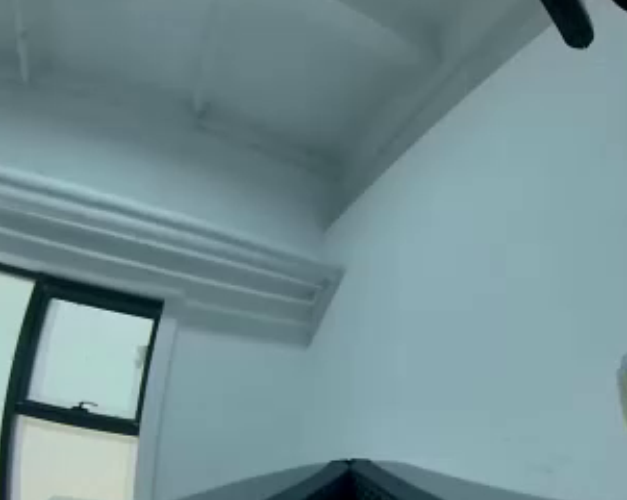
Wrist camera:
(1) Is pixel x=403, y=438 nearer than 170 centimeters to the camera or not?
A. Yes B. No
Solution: A
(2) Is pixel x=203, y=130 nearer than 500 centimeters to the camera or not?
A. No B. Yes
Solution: B
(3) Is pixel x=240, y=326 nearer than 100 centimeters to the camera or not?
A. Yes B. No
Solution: B
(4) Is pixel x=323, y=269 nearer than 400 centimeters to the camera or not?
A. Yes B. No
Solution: A
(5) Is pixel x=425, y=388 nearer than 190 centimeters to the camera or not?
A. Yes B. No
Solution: A
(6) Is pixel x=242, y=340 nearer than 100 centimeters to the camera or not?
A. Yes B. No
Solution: B
